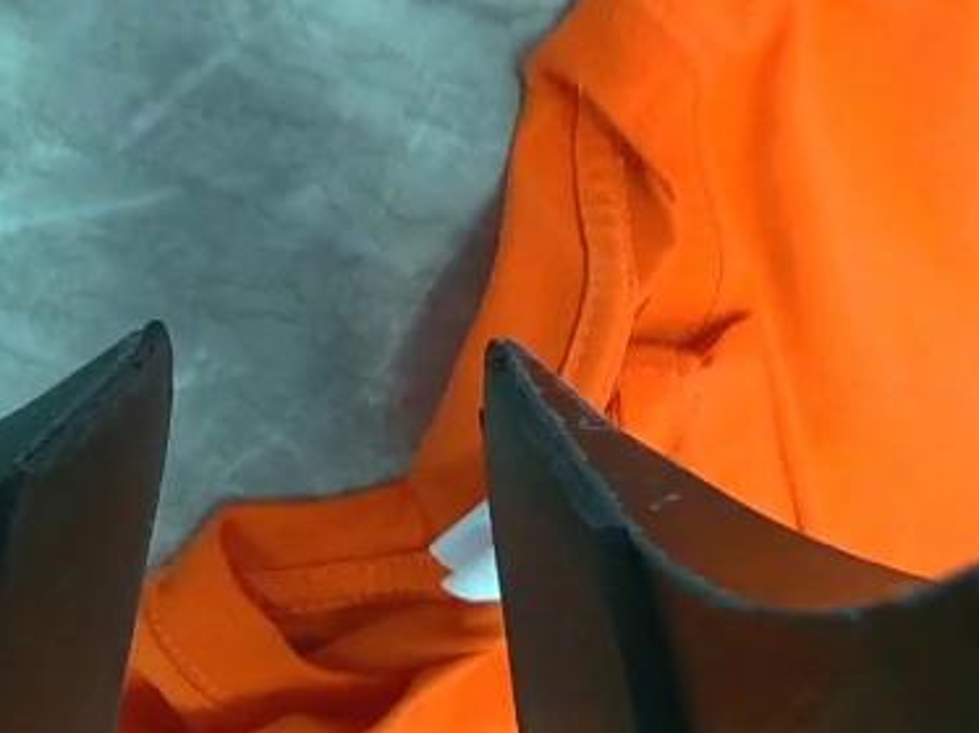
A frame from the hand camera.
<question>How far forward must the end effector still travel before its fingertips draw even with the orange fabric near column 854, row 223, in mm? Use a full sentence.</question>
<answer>Along the gripper's pointing direction, the orange fabric near column 854, row 223 lies ahead of the fingertips by 71 millimeters.</answer>
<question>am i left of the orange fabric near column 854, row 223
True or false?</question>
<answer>True.</answer>
